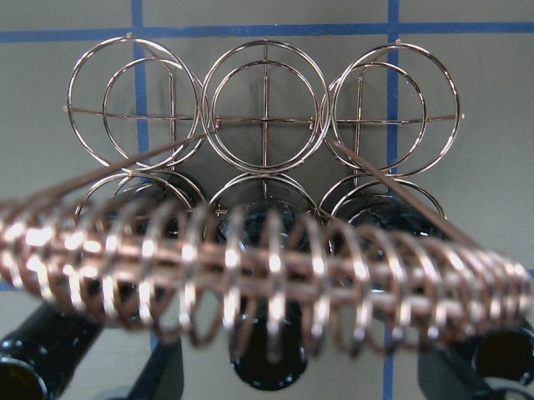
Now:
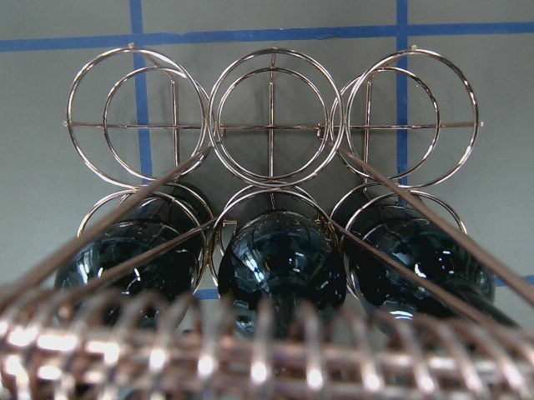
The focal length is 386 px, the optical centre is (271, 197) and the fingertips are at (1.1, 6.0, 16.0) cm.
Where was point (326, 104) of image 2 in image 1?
[316, 96]
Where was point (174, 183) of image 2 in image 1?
[170, 171]
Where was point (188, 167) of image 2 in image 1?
[182, 155]
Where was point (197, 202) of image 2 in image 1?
[191, 190]
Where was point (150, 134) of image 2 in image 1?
[148, 125]
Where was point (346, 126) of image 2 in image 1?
[333, 115]
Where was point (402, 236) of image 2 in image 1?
[382, 217]
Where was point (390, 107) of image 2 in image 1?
[382, 104]
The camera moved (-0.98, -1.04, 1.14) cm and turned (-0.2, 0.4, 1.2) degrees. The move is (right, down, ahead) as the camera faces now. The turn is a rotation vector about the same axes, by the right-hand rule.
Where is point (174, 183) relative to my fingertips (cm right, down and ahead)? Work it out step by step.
Same point in image 1: (170, 171)
Lens distortion: small
With the camera's turn undone = (170, 171) rotated by (0.2, -0.4, -1.2) degrees = (167, 172)
Parallax in y = 172 − 183 = -11 px
Pixels from centre = 172 − 197 = -25 px
Depth = (focal length × move down − pixels from centre × move ahead) ÷ parallax = (386 × (-1.04) − (-25) × 1.14) ÷ (-11) = (-401.44 − (-28.5)) ÷ (-11) = -372.94 ÷ (-11) = 33.9 cm
Right of the camera = (x − centre x) × depth ÷ focal length = (174 − 271) × 33.9 ÷ 386 = -8.5 cm
Down from the camera = (y − centre y) × depth ÷ focal length = (183 − 197) × 33.9 ÷ 386 = -1.2 cm
From the fingertips = (right, down, depth) − fingertips = (-8.5, -1.2, 33.9) − (1.1, 6.0, 16.0) = (-9.6, -7.2, 17.9) cm
Between the fingers? no
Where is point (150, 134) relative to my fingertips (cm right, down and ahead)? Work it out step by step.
Same point in image 1: (148, 125)
Lens distortion: small
With the camera's turn undone = (148, 125) rotated by (0.2, -0.4, -1.2) degrees = (143, 126)
Parallax in y = 126 − 134 = -8 px, too small to triangulate
Depth ≈ 35.4 cm
Right of the camera = (x − centre x) × depth ÷ focal length = (150 − 271) × 35.4 ÷ 386 = -11.1 cm
Down from the camera = (y − centre y) × depth ÷ focal length = (134 − 197) × 35.4 ÷ 386 = -5.8 cm
From the fingertips = (right, down, depth) − fingertips = (-11.1, -5.8, 35.4) − (1.1, 6.0, 16.0) = (-12.2, -11.8, 19.4) cm
Between the fingers? no
